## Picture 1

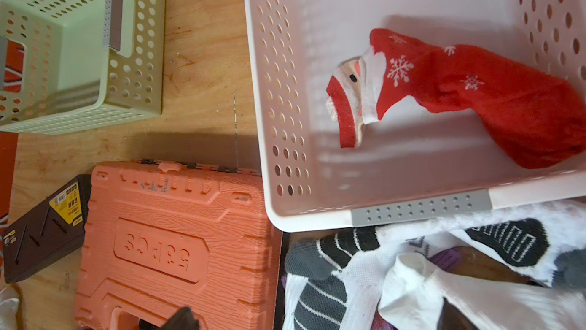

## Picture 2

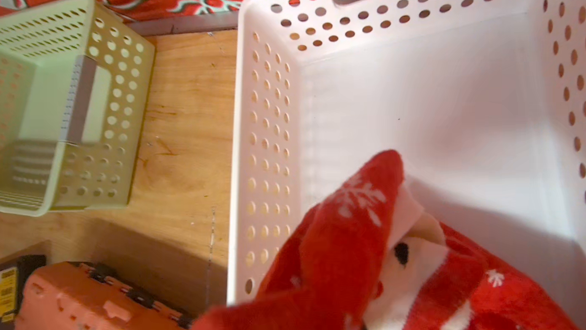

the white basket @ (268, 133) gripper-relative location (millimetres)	left 40 / up 8 / forward 139
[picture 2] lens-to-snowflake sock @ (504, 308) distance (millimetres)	150
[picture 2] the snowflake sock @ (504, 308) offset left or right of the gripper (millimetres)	right 98
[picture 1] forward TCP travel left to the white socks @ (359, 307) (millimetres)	93
